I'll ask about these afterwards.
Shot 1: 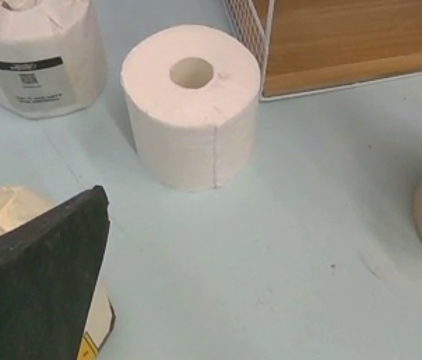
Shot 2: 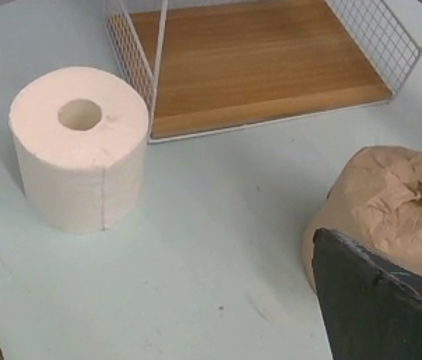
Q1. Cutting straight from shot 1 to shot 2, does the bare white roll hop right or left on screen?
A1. Left.

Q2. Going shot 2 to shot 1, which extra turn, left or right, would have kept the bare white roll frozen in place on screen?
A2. Right.

